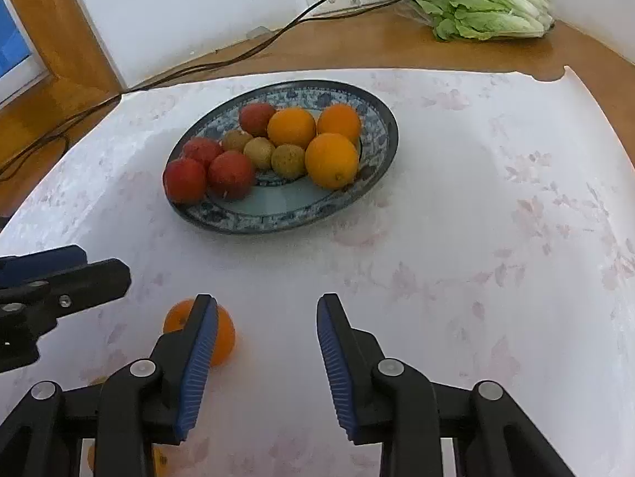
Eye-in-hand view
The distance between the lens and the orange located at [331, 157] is 20 centimeters.
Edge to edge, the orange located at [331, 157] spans 3 centimeters.
